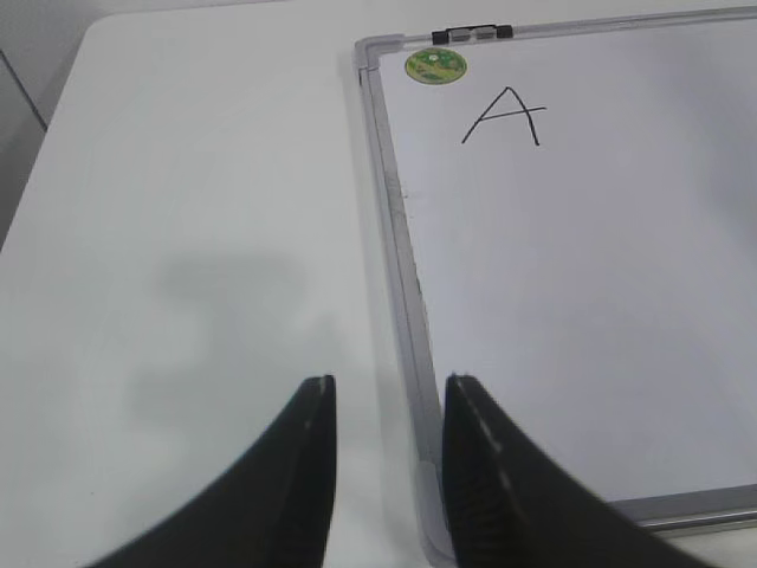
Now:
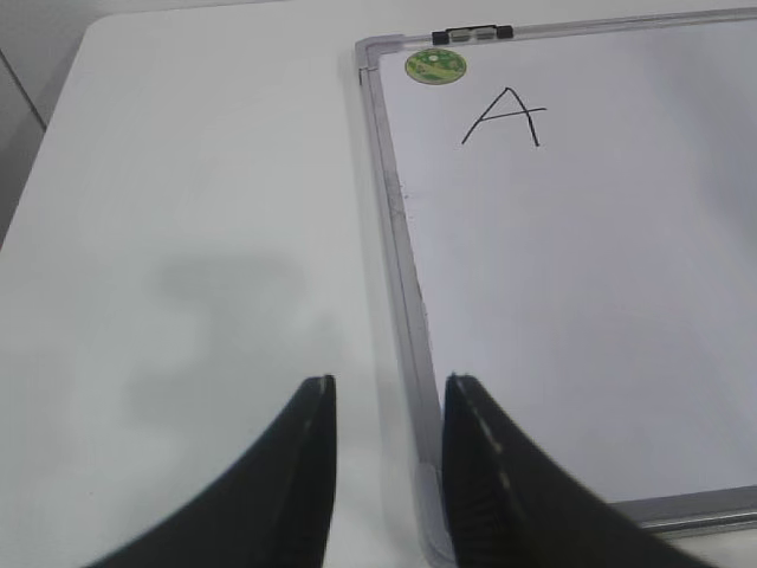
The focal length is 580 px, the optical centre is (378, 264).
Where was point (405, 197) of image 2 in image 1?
[405, 197]
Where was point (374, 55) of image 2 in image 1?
[374, 54]
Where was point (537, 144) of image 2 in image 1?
[537, 144]
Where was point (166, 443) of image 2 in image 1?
[167, 442]
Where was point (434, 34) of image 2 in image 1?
[434, 34]
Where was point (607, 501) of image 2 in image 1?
[605, 500]
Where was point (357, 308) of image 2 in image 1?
[358, 308]
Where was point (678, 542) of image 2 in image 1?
[676, 541]
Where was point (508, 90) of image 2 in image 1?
[508, 89]
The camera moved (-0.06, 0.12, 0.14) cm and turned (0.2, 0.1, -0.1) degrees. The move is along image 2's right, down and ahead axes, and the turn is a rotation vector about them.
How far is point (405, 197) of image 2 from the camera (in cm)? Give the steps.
Same point in image 1: (405, 197)
Lens distortion: small
Corrected for the turn = (405, 197) rotated by (-0.2, -0.1, 0.1) degrees = (404, 199)
Parallax in y = 199 - 197 = 2 px, too small to triangulate
Depth by eye ≈ 43.2 cm
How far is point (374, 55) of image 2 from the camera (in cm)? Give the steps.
Same point in image 1: (374, 54)
Lens distortion: small
Corrected for the turn = (374, 54) rotated by (-0.2, -0.1, 0.1) degrees = (373, 56)
Parallax in x = 373 - 374 = -1 px, too small to triangulate
Depth by eye ≈ 54.7 cm
